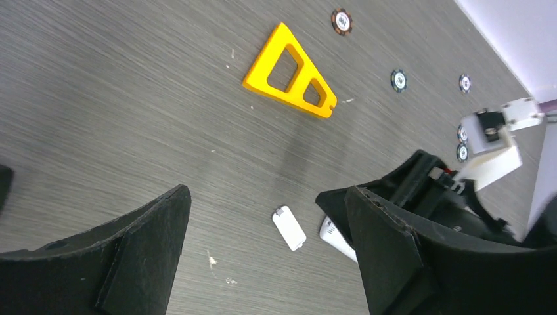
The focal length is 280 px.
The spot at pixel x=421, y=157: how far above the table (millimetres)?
181
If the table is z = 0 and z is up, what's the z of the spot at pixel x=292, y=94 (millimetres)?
16
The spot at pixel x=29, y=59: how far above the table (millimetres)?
0
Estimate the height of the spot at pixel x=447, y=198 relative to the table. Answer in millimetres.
198
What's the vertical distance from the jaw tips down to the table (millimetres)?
191
